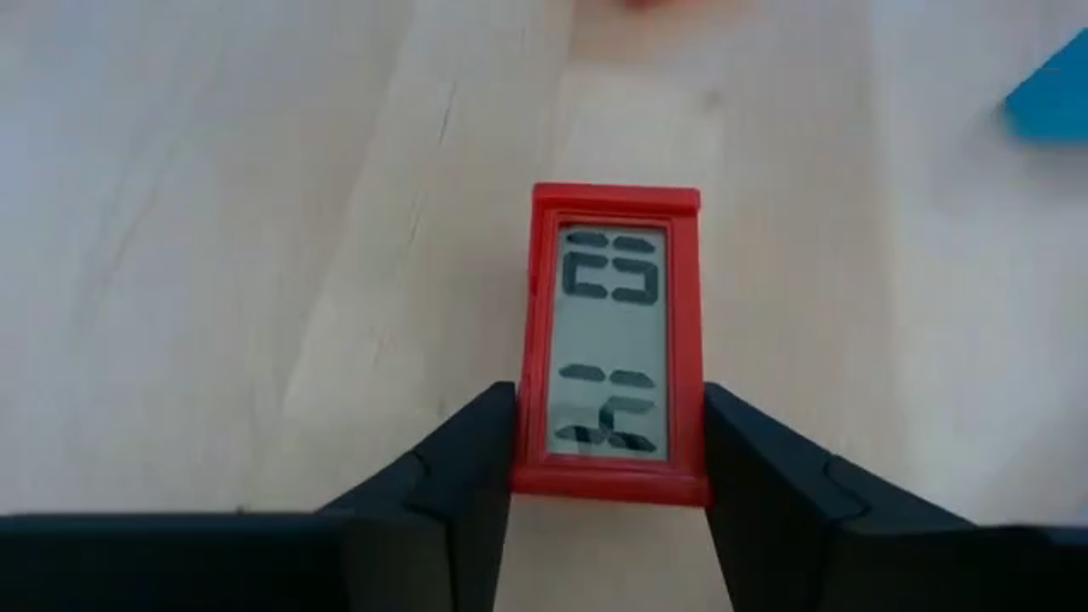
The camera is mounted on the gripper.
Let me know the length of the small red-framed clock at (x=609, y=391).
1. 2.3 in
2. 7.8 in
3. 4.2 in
1.

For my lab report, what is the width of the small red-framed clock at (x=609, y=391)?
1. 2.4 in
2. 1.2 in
2.

